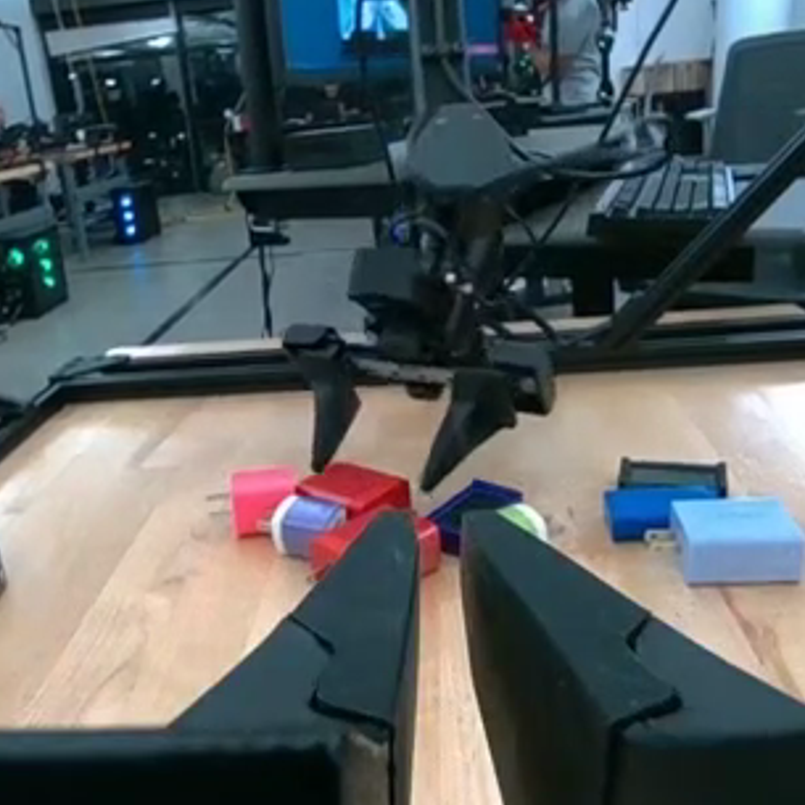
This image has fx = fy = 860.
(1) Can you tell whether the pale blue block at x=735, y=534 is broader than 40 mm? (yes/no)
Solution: yes
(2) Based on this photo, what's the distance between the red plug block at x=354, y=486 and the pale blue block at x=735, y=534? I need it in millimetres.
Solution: The distance is about 198 mm.
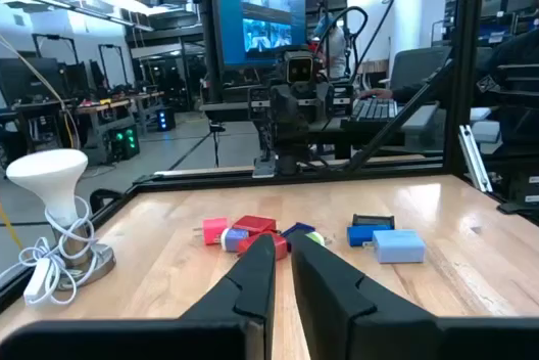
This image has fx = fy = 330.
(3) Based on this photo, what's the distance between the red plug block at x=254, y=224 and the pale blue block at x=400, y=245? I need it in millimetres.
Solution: The distance is about 200 mm.
